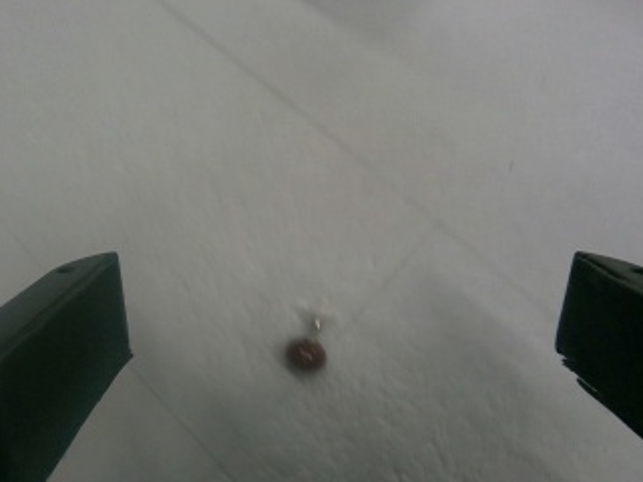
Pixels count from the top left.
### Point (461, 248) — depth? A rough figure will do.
14 centimetres

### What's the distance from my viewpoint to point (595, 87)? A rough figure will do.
15 centimetres

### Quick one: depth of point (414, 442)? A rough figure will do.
12 centimetres

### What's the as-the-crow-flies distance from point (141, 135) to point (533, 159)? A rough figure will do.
13 centimetres

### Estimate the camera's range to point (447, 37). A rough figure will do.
16 centimetres

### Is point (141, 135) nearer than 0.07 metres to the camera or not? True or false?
false

